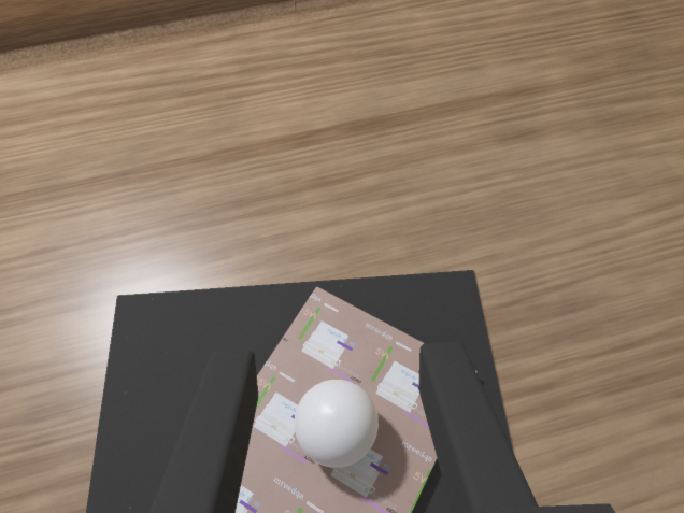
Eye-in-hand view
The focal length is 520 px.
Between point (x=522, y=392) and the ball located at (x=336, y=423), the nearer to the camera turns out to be the ball located at (x=336, y=423).
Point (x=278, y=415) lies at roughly 37 centimetres from the camera.
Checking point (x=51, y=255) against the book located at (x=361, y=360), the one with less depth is the book located at (x=361, y=360).
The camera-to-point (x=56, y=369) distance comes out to 40 centimetres.
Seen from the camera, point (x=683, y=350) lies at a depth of 40 centimetres.
